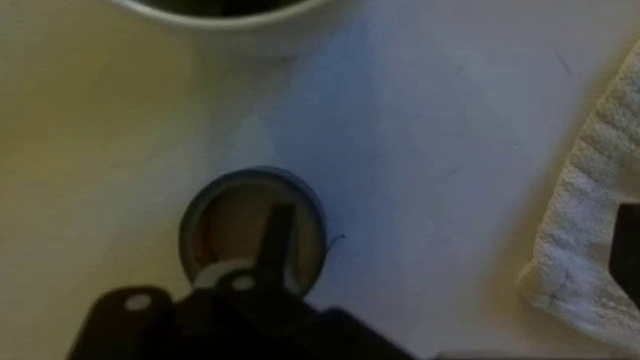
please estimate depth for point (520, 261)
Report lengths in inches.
8.4 inches
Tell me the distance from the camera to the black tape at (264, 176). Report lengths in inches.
7.7 inches
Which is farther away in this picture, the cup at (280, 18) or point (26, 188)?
Point (26, 188)
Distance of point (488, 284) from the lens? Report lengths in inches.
8.4 inches
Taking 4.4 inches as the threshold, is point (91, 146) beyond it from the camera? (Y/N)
Y
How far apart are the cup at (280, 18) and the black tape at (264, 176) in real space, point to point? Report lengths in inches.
3.8 inches
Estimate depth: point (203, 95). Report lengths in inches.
8.3 inches
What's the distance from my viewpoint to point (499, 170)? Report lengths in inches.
8.3 inches
